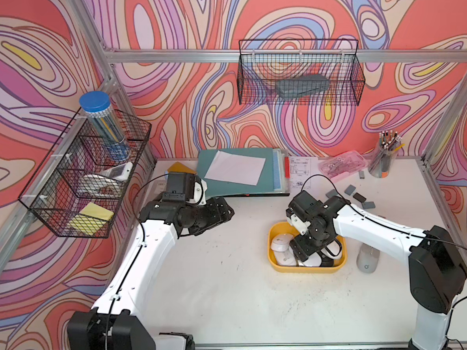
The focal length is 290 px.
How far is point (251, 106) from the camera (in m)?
1.078
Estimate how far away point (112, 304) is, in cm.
42.0
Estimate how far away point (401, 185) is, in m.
1.148
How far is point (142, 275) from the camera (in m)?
0.458
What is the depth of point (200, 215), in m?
0.686
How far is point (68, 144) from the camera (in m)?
0.731
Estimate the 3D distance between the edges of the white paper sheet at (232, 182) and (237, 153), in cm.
14.2
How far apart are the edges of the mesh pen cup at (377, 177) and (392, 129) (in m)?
0.194
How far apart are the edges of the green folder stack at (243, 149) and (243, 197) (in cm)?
23.1
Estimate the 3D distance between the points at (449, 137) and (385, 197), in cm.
34.8
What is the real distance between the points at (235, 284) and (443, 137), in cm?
97.6
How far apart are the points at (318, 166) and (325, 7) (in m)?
0.568
